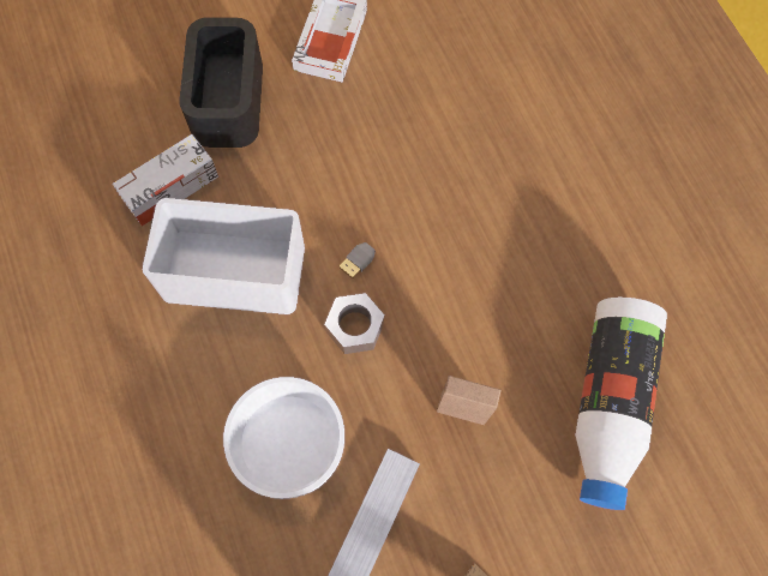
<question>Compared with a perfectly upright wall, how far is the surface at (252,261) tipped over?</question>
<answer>~90°</answer>
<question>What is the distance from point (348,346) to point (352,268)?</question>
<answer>~2.7 inches</answer>
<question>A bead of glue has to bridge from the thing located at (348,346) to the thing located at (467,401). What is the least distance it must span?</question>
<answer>~2.4 inches</answer>
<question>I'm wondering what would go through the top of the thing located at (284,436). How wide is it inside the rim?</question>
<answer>~3.0 inches</answer>
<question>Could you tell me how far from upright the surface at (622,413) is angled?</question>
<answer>~85°</answer>
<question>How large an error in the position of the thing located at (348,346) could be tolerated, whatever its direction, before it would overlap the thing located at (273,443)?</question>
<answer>~1.4 inches</answer>
